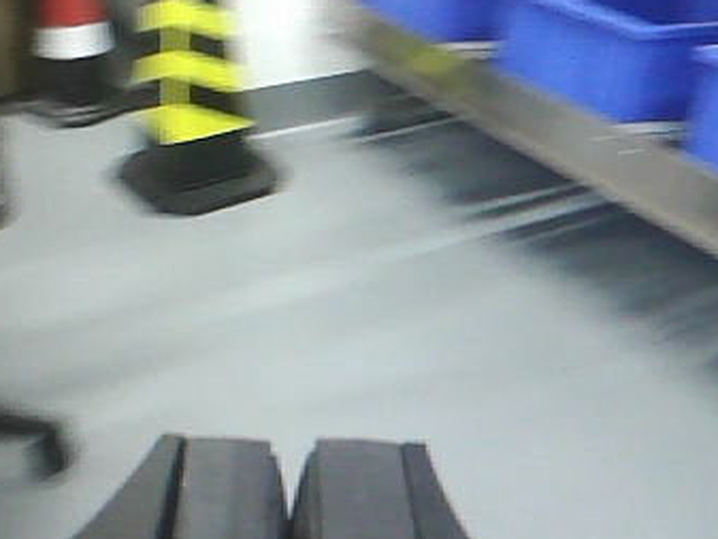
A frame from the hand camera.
Question: What depth would a depth sensor at the camera report for the yellow-black cone @ column 192, row 77? Roughly is fine. Say it as you would aloud.
Answer: Two hundred six centimetres

Question: What is the depth value of the spot at column 224, row 64? Roughly is fine. Say it as you would aloud.
Answer: Two hundred eight centimetres

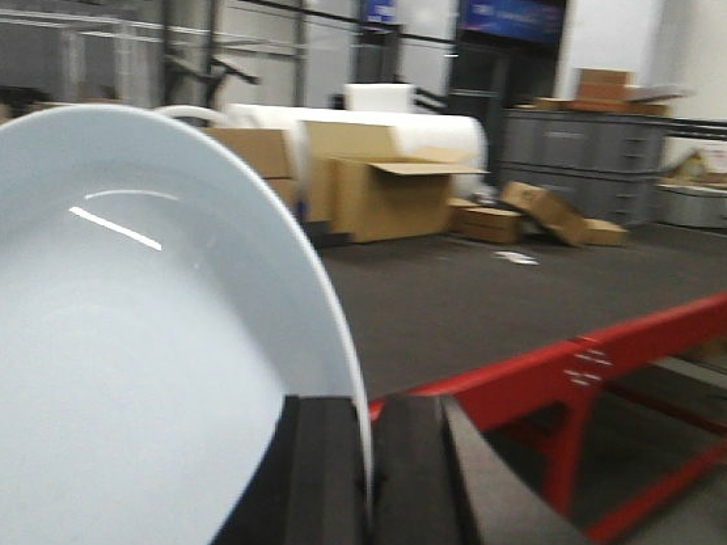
Question: What depth would a depth sensor at the camera report for the plate @ column 114, row 363? Roughly is fine. Say it as you would aloud.
Answer: Eighteen centimetres

Question: What is the depth value of the spot at column 58, row 305? Roughly is fine. Say it as you would aloud.
Answer: Eighteen centimetres

